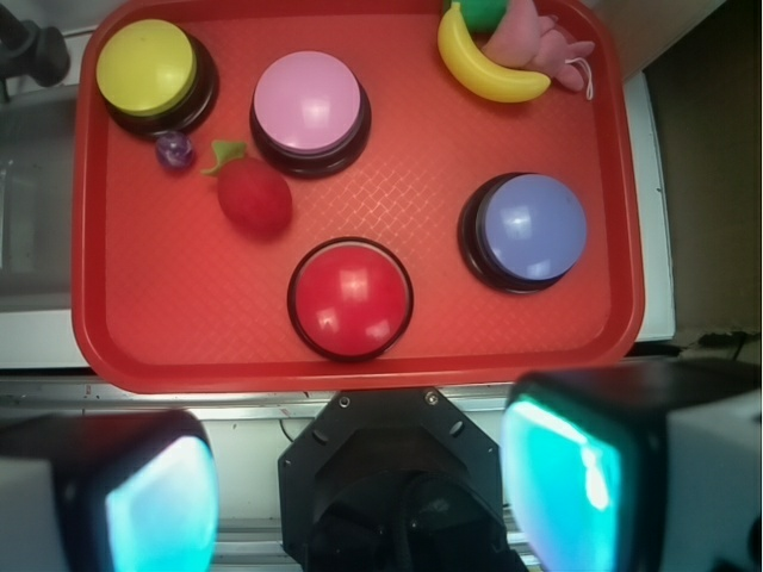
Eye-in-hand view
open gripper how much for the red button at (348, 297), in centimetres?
Close to 7.8 cm.
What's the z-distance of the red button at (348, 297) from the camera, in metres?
0.242 m, roughly.
